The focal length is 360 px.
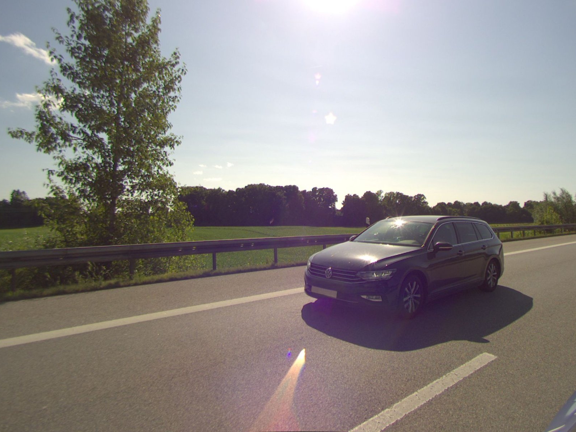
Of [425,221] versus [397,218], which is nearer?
[425,221]

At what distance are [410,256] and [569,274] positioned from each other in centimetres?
612

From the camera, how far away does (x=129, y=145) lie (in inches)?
463

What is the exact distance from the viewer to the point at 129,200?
10777 millimetres

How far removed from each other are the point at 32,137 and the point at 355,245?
9682mm

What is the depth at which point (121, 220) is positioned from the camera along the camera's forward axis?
11.5 metres

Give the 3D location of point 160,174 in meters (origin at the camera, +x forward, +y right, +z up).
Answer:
(12.42, -4.37, 1.39)

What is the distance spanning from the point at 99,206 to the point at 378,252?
931 cm

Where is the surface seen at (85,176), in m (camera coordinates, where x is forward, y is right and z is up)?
(10.64, -5.87, 1.12)

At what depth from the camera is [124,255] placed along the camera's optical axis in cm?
765

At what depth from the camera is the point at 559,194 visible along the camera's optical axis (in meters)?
48.5

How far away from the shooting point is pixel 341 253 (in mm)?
6154

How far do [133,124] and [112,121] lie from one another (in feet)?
3.52

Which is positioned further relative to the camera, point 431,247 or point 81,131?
point 81,131

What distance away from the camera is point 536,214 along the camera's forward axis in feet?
166

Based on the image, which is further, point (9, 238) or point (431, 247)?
point (9, 238)

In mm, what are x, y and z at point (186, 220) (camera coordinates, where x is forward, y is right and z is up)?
(11358, -3174, -140)

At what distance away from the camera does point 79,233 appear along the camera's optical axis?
456 inches

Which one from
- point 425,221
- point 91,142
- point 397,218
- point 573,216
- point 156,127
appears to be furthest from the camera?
point 573,216

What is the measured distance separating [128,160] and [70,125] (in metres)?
1.62

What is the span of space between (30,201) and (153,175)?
3411 millimetres

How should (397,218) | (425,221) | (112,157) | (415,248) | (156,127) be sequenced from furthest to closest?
(156,127) → (112,157) → (397,218) → (425,221) → (415,248)

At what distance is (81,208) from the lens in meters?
11.3
